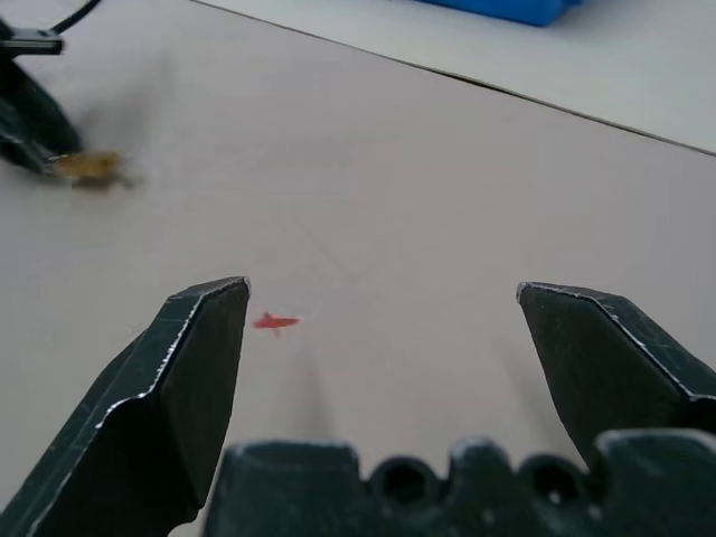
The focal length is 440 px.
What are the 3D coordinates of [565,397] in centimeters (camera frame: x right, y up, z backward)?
(4.1, -2.5, -8.5)

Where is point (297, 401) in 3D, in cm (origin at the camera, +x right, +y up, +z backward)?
(-1.8, -4.3, -14.3)

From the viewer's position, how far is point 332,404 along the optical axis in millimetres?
141

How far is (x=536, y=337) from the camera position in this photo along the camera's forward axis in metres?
0.097

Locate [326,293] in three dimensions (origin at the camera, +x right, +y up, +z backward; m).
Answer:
(-0.010, -0.010, -0.176)

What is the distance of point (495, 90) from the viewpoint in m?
0.256

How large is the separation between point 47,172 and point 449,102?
0.226 meters

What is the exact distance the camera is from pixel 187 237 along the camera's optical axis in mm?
202

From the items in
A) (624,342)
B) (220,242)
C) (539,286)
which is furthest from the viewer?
(220,242)

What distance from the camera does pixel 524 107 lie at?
24.3 centimetres

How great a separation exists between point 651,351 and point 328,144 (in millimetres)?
199

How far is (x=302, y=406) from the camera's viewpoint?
0.141m

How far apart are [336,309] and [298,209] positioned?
62 mm

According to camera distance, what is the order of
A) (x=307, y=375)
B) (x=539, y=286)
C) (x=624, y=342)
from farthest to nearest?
(x=307, y=375) > (x=539, y=286) > (x=624, y=342)

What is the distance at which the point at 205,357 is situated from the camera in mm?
72

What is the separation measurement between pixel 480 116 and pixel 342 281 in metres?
0.131

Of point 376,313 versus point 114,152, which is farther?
point 114,152

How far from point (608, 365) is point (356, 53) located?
288 mm

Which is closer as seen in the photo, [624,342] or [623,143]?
[624,342]

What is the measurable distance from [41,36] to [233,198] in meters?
0.148

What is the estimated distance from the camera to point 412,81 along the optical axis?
0.273 meters

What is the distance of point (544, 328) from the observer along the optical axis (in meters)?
0.093

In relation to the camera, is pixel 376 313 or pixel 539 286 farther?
pixel 376 313
